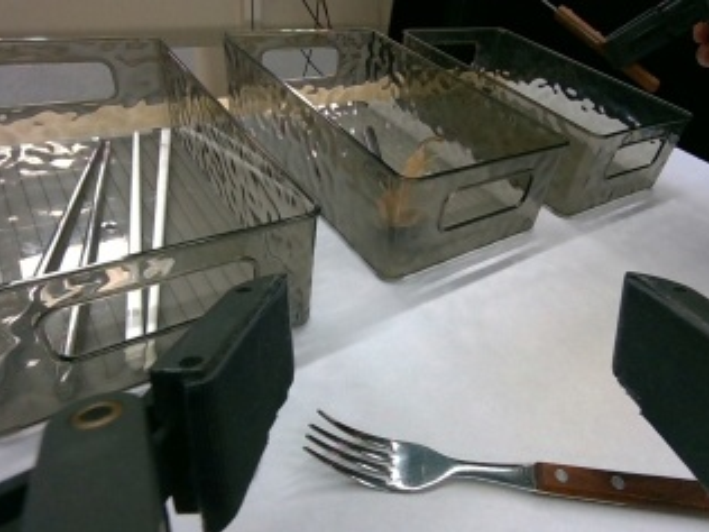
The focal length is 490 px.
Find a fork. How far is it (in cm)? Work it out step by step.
Location: (391, 465)
Edges: (311, 443), (664, 509)
Size in the image = sqrt((664 - 311)^2 + (509 - 443)^2) = 359 px
Real size: about 16.5 cm
Depth = focal length * real size / size in the image = 490 * 16.5 / 359 = 22.5 cm
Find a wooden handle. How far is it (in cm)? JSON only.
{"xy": [584, 483], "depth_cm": 21.7}
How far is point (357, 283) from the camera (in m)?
0.309
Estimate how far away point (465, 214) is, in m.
0.386
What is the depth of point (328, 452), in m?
0.218
